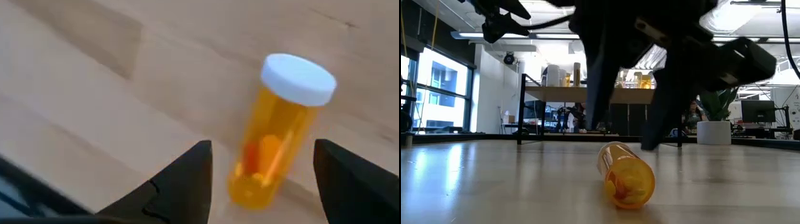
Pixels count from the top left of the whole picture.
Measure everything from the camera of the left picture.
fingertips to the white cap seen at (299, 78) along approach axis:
10 mm
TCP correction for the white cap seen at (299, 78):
Right by 11 mm / up by 24 mm
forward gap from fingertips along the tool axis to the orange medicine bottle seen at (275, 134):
17 mm
